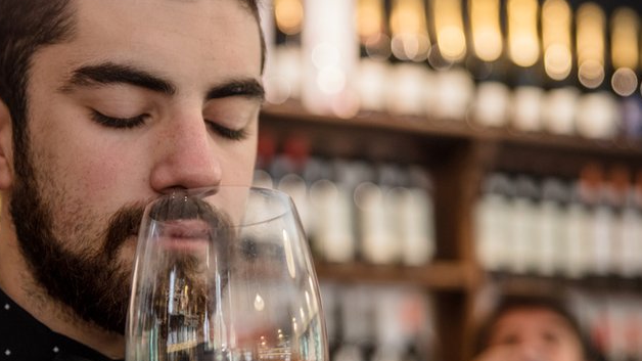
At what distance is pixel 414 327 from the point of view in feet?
11.1

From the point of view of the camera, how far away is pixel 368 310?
3.37 m

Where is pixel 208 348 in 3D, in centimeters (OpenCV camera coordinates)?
(-7, 10, 68)

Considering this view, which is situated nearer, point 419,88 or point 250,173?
point 250,173

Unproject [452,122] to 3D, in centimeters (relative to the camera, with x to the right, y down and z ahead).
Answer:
(38, -17, 333)

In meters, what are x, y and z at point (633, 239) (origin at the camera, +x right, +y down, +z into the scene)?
(1.00, 0.19, 3.69)

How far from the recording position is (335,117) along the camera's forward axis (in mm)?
3158

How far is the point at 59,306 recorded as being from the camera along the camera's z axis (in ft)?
3.26

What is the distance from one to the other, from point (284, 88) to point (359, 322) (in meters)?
0.73

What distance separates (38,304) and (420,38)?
8.63ft

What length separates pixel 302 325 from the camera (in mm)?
712

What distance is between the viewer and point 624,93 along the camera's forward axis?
3.90 meters

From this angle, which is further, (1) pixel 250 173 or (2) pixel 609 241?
(2) pixel 609 241

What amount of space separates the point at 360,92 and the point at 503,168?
626 millimetres

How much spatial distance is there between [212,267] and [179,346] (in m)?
0.05

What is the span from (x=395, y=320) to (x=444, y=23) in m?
0.94

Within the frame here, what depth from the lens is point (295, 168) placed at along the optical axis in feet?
10.6

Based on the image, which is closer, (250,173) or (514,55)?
(250,173)

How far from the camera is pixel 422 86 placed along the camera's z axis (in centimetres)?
340

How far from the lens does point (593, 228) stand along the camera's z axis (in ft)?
11.9

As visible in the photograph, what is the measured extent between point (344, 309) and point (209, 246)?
2692 mm
